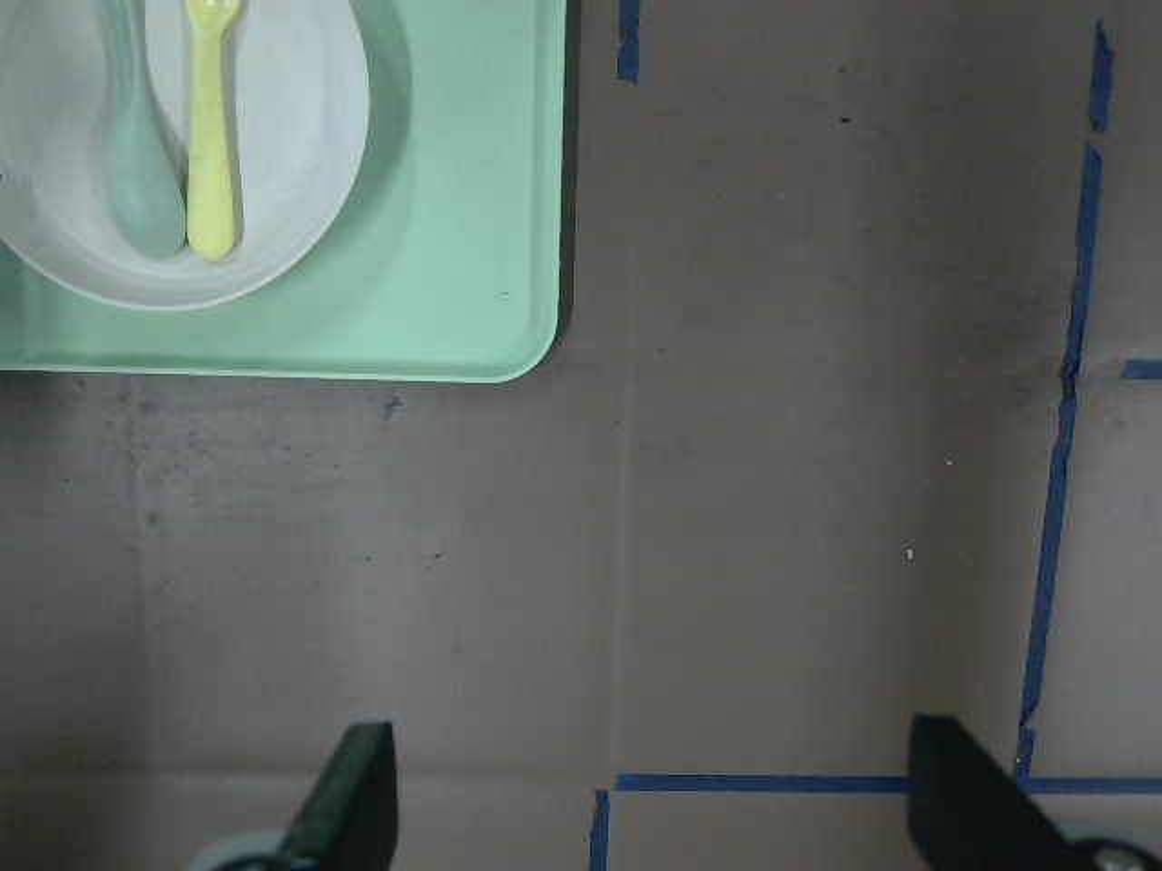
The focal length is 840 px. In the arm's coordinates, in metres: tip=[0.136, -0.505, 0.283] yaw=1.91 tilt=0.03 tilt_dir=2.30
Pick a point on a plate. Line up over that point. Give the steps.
Plate: pixel (296, 49)
Spot straight below the gripper: (596, 498)
Offset right in the picture ≈ -0.138 m
Offset up in the picture ≈ 0.224 m
Picture right, in the arm's axes = (cos(yaw), sin(yaw)) = (cos(1.91), sin(1.91)) = (-0.333, 0.943)
Picture up, in the arm's axes = (-sin(yaw), cos(yaw)) = (-0.943, -0.333)
Move = offset right * picture right + offset up * picture up = -0.138 * (-0.333, 0.943) + 0.224 * (-0.943, -0.333) = (-0.165, -0.205) m
New position = tip + move = (0.136, -0.505) + (-0.165, -0.205) = (-0.029, -0.710) m
Length of the move = sqrt((-0.165)^2 + (-0.205)^2) = 0.263 m
Already lined up (within 0.02 m)? 0.263 >= 0.02, so no
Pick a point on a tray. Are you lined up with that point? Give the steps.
Tray: pixel (429, 282)
Spot straight below the gripper: (596, 498)
Offset right in the picture ≈ -0.082 m
Offset up in the picture ≈ 0.114 m
Picture right, in the arm's axes = (cos(yaw), sin(yaw)) = (cos(1.91), sin(1.91)) = (-0.333, 0.943)
Picture up, in the arm's axes = (-sin(yaw), cos(yaw)) = (-0.943, -0.333)
Move = offset right * picture right + offset up * picture up = -0.082 * (-0.333, 0.943) + 0.114 * (-0.943, -0.333) = (-0.080, -0.115) m
New position = tip + move = (0.136, -0.505) + (-0.080, -0.115) = (0.056, -0.620) m
Length of the move = sqrt((-0.080)^2 + (-0.115)^2) = 0.140 m
Lined up (within 0.02 m)? 0.140 >= 0.02, so no
